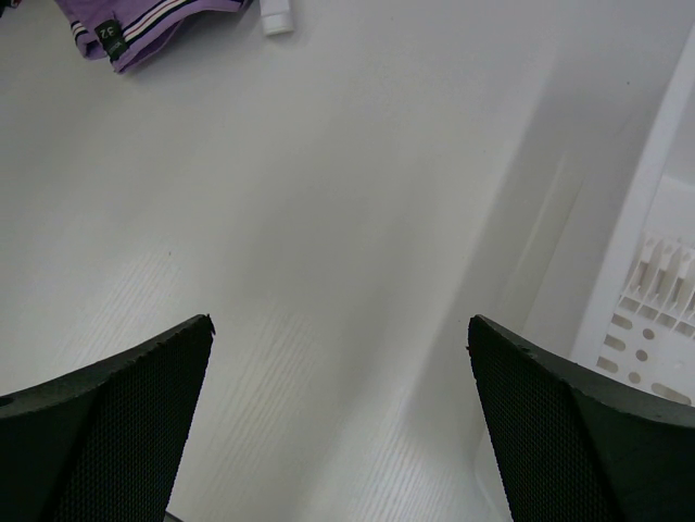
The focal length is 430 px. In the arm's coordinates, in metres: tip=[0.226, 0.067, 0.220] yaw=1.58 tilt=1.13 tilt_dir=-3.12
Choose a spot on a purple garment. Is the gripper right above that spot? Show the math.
Purple garment: pixel (148, 22)
Going straight down, the gripper lands at: (345, 353)
Gap right in the picture ≈ -0.178 m
Gap up in the picture ≈ 0.289 m
Picture right, in the arm's axes = (cos(yaw), sin(yaw)) = (cos(1.58), sin(1.58)) = (-0.009, 1.000)
Picture up, in the arm's axes = (-sin(yaw), cos(yaw)) = (-1.000, -0.009)
Move = gap right · picture right + gap up · picture up = -0.178 · (-0.009, 1.000) + 0.289 · (-1.000, -0.009) = (-0.287, -0.181) m
New position = tip + move = (0.226, 0.067) + (-0.287, -0.181) = (-0.061, -0.114) m
Distance to move = √((-0.287)² + (-0.181)²) = 0.339 m
Lined up (within 0.02 m)? 0.339 ≥ 0.02, so no
